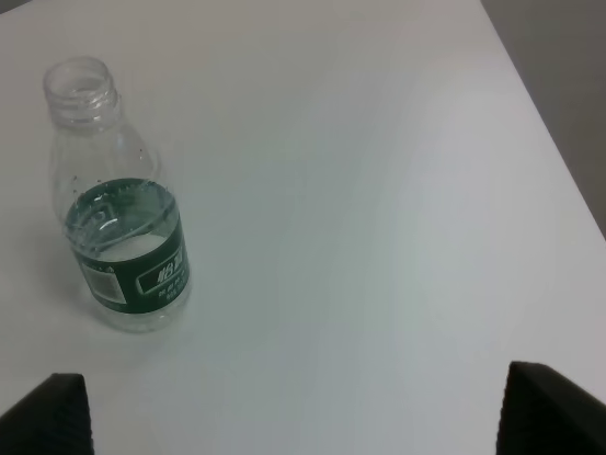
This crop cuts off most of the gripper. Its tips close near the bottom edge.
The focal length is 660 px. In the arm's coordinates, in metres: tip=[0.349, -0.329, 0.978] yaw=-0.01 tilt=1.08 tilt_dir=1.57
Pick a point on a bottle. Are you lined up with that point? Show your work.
Bottle: pixel (119, 219)
Spot straight below the gripper: below the picture
Offset right in the picture ≈ -0.082 m
Offset up in the picture ≈ 0.170 m
Picture right, in the arm's axes = (cos(yaw), sin(yaw)) = (cos(-0.01), sin(-0.01)) = (1.000, -0.010)
Picture up, in the arm's axes = (-sin(yaw), cos(yaw)) = (0.010, 1.000)
Move = offset right × picture right + offset up × picture up = -0.082 × (1.000, -0.010) + 0.170 × (0.010, 1.000) = (-0.080, 0.171) m
Goal = tip + move = (0.349, -0.329) + (-0.080, 0.171) = (0.269, -0.158) m
Length of the move = √((-0.080)² + 0.171²) = 0.189 m
Lined up (within 0.02 m)? 0.189 ≥ 0.02, so no
